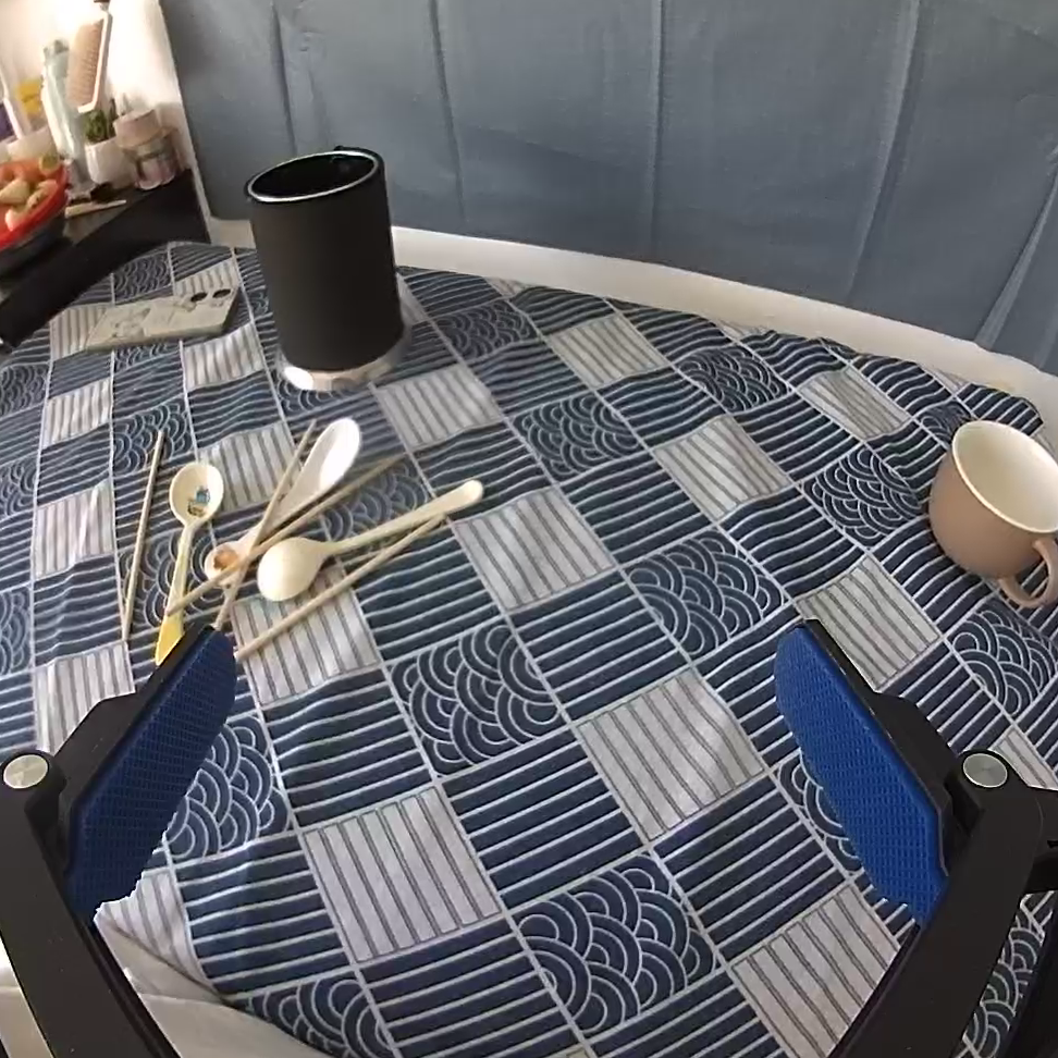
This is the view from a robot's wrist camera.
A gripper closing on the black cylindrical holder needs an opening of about 0.096 m.
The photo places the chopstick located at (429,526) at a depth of 0.410 m.
